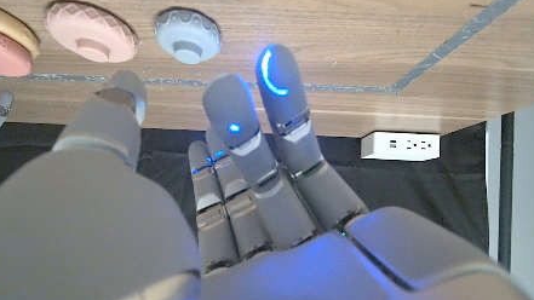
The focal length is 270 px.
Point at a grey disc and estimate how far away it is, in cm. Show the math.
Pixel: (188, 35)
Endpoints: (155, 35), (220, 35)
Apparent size = 220 - 155 = 65 px
Real size ≈ 5.8 cm
Depth = focal length · real size / apparent size = 270 · 5.8 / 65 = 24.1 cm
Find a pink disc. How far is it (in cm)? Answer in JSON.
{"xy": [90, 30], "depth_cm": 23.7}
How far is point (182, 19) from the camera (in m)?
0.230
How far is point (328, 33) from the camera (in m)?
0.254
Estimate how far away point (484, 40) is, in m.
0.254
